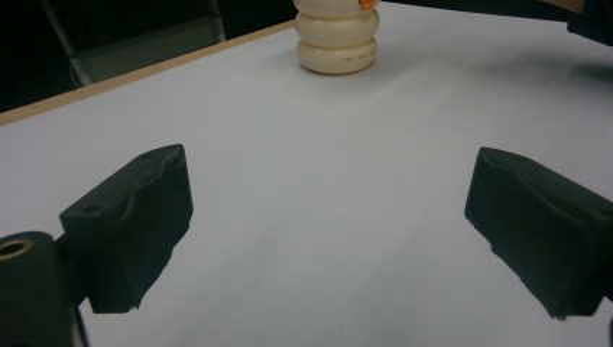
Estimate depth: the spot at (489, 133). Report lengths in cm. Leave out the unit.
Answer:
27.9
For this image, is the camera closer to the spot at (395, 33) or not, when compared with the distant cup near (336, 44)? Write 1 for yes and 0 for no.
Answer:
0
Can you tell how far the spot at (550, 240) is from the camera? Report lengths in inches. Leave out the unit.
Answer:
2.7
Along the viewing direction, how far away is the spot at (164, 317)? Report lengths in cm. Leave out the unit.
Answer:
16.2
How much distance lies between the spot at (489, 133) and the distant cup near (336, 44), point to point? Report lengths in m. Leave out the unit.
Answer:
0.191
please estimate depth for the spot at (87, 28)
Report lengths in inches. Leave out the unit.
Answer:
58.9
